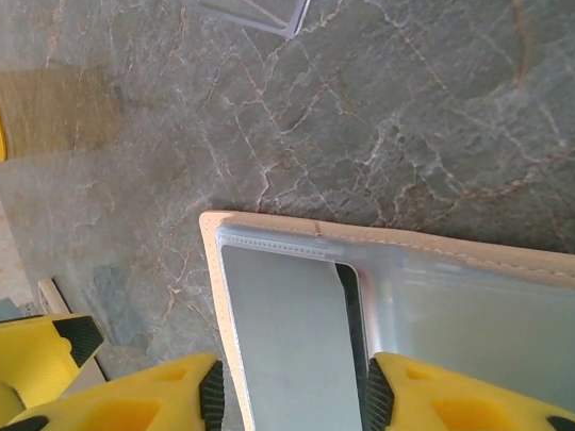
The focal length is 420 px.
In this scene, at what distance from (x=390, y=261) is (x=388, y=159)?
0.024 metres

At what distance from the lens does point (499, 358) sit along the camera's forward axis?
3.47 inches

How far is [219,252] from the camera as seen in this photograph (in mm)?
142

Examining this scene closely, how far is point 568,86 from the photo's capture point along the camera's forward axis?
6.7 cm

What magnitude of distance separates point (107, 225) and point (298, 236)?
6.99 inches

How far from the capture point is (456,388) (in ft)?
0.235

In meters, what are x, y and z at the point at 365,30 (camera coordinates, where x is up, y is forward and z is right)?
(0.041, 0.092, 0.017)

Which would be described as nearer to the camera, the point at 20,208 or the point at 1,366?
the point at 1,366

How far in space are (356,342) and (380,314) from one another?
0.040 feet

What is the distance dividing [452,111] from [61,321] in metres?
0.180

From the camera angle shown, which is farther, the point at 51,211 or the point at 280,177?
the point at 51,211

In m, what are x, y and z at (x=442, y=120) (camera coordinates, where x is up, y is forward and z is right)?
(0.019, 0.085, 0.032)

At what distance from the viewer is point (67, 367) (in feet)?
0.598

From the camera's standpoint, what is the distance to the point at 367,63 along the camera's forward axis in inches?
3.69

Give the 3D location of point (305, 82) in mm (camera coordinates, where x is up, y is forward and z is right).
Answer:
(35, 109, 5)

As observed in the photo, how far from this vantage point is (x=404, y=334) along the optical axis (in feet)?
0.331

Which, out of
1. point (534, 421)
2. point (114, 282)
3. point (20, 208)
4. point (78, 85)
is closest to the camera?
point (534, 421)

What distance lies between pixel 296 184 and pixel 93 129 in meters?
0.159

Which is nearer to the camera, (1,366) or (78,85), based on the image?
(1,366)

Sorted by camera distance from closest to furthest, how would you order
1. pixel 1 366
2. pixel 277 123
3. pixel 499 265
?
pixel 499 265, pixel 277 123, pixel 1 366

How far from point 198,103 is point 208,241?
2.01 inches

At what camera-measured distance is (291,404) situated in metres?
0.136

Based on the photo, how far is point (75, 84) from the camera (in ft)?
0.761
